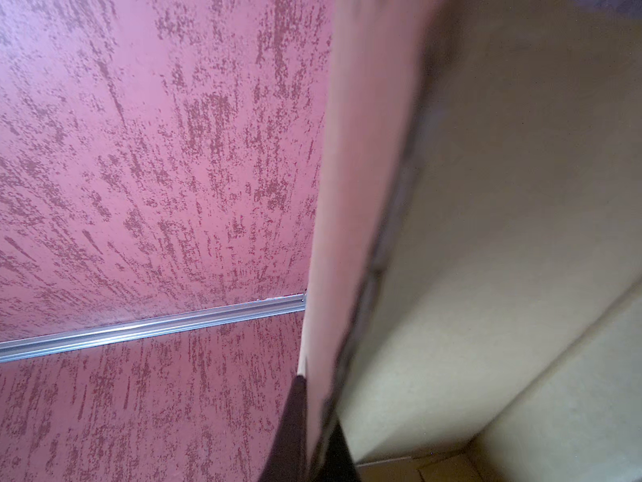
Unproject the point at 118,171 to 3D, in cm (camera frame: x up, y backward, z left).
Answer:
(7.7, -30.6, 24.1)

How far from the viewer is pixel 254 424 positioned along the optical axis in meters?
0.635

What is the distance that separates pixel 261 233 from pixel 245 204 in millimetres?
86

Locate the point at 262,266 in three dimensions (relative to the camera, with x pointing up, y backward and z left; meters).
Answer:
(-0.054, -0.602, 0.132)

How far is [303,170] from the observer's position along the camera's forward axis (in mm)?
394

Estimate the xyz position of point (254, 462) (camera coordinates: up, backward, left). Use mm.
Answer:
(-456, -600, 147)

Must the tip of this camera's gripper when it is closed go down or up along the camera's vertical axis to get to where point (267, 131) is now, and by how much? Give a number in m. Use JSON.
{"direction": "up", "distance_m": 0.173}

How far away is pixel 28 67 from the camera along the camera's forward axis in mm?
205

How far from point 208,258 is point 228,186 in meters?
0.192

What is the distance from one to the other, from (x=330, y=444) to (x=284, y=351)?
0.713 metres

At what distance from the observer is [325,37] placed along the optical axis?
25.7 centimetres

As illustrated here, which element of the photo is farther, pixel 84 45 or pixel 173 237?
pixel 173 237

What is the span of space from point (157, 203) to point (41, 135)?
13.4 cm

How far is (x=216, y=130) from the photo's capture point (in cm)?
30.1

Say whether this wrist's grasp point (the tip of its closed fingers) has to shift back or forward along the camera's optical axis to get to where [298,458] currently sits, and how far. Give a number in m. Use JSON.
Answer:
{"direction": "back", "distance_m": 0.034}

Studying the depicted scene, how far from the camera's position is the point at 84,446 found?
0.546 meters

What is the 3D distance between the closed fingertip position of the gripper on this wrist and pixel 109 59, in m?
0.288

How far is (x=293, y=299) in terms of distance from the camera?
0.789 metres

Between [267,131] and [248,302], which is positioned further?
[248,302]

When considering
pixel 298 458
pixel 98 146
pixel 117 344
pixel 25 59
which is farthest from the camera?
pixel 117 344

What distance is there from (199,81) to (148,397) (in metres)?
0.666

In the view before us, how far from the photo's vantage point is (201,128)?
29.4cm

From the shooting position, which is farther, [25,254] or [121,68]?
[25,254]

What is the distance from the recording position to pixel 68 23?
0.629 feet

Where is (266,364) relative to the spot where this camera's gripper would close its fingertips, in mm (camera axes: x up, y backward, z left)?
(-251, -611, 137)

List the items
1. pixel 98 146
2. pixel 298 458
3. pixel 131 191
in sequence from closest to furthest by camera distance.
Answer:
pixel 298 458 → pixel 98 146 → pixel 131 191

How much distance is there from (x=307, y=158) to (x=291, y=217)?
0.129 m
